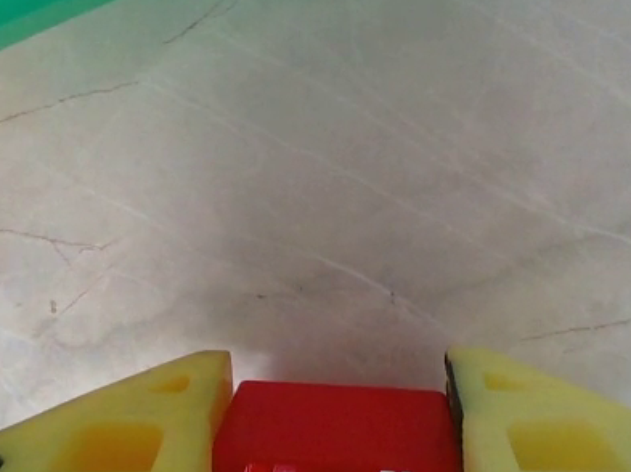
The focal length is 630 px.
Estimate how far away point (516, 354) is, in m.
0.097
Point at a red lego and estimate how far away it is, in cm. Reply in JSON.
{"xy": [310, 458], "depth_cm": 7.4}
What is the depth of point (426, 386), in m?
0.077
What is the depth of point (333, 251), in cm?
9.9
